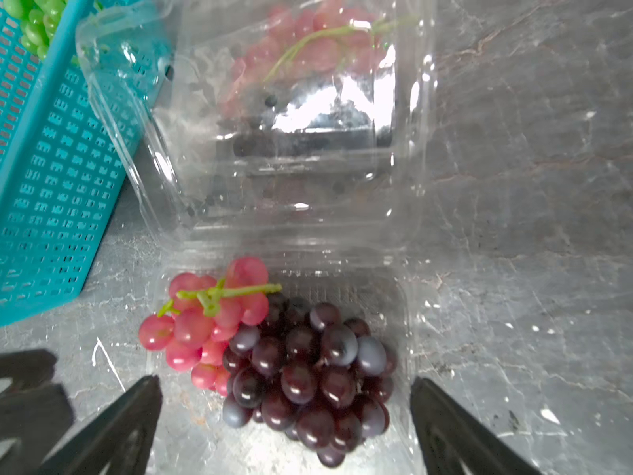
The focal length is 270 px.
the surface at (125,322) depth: 9.5 inches
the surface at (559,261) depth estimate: 7.3 inches
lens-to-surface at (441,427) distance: 3.3 inches
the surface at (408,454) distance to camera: 7.3 inches
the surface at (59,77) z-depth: 6.6 inches
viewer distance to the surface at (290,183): 8.9 inches
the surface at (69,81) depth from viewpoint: 6.9 inches
